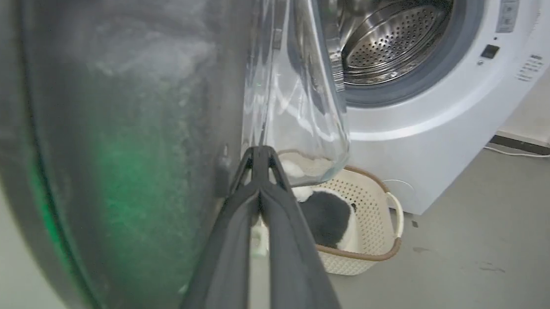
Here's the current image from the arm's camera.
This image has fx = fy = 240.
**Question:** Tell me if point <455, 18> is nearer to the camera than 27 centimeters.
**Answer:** no

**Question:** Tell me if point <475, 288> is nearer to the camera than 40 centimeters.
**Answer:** no

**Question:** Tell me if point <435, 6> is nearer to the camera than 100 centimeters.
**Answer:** yes

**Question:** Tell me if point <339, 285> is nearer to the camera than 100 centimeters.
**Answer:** yes

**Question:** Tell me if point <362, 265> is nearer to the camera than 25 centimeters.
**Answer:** no

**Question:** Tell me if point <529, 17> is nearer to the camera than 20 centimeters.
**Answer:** no

